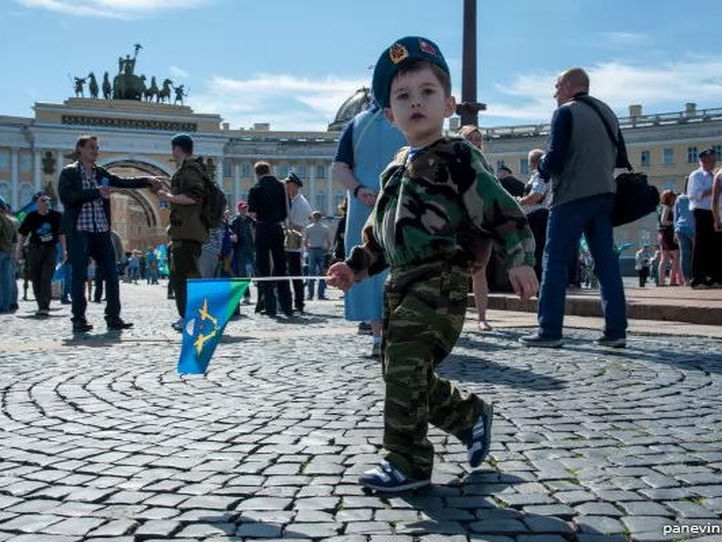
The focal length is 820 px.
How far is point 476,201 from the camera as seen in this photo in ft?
8.88

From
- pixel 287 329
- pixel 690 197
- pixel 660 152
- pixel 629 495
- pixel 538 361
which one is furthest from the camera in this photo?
pixel 660 152

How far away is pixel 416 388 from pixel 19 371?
365 centimetres

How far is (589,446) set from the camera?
10.2 feet

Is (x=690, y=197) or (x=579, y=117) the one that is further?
(x=690, y=197)

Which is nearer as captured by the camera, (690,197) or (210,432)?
(210,432)

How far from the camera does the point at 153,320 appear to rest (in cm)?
1068

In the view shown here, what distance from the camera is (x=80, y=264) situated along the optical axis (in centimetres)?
808

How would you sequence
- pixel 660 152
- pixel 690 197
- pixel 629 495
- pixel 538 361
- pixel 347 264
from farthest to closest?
pixel 660 152 > pixel 690 197 > pixel 538 361 > pixel 347 264 > pixel 629 495

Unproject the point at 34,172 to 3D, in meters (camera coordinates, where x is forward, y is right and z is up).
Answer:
(72.06, -28.79, 8.66)

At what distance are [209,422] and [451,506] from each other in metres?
1.51

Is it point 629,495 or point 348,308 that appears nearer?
point 629,495

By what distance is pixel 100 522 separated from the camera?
232 centimetres

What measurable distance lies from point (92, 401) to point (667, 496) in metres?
2.84

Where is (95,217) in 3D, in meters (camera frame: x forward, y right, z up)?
(8.19, -2.66, 0.54)

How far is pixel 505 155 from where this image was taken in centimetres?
7591

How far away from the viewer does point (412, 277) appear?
8.88 ft

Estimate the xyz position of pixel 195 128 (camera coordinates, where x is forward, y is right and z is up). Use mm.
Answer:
(76891, -15507, 13409)

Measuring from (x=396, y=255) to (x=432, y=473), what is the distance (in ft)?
2.49

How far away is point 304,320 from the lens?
10.1m

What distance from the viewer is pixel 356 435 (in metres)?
3.31

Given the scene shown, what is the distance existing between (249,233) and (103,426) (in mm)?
10210

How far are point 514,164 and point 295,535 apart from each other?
248 feet
